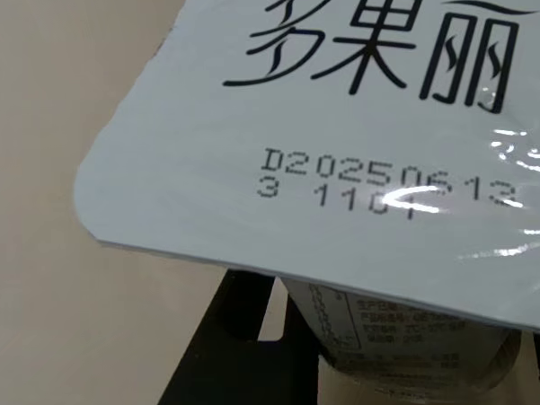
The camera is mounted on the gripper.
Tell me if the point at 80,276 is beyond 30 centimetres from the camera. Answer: Nope
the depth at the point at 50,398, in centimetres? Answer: 13.2 centimetres
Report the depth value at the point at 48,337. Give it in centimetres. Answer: 14.0 centimetres
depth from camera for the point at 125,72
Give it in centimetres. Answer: 18.6 centimetres
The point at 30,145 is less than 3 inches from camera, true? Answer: Nope
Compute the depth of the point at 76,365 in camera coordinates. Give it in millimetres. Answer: 136 millimetres
